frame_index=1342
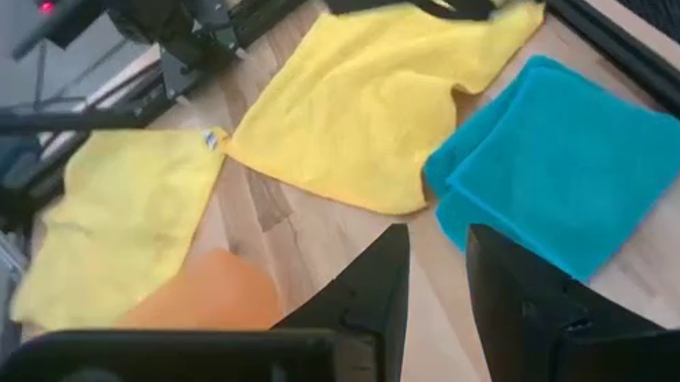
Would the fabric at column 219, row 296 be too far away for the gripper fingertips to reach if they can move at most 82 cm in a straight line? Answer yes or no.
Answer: No
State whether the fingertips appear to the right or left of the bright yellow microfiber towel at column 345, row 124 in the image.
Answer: Right
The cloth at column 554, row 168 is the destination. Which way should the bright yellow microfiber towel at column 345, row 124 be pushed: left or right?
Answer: Right
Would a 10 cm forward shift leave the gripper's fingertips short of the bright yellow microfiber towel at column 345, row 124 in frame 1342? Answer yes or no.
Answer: Yes
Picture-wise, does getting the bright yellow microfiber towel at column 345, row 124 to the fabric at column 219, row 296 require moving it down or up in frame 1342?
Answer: Down
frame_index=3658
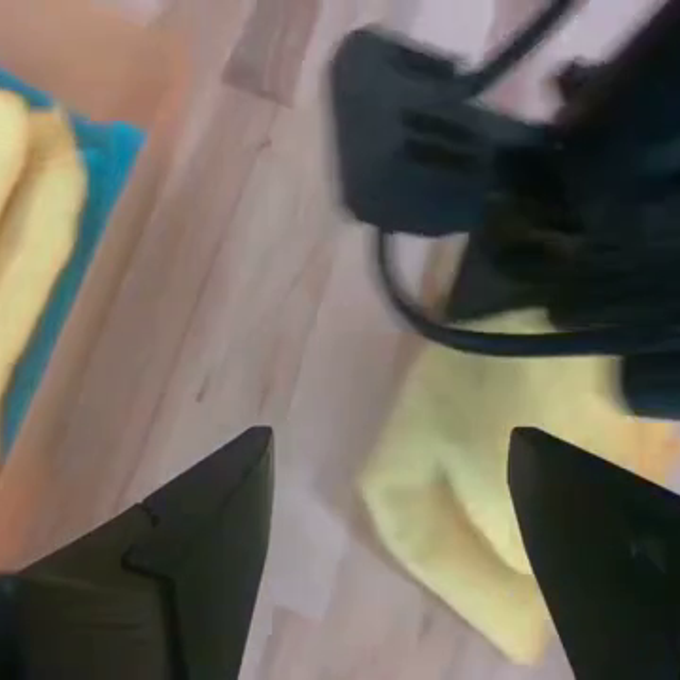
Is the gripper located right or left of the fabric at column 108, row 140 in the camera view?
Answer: Right
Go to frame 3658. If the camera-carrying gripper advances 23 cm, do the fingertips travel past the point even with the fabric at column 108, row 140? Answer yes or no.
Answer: Yes
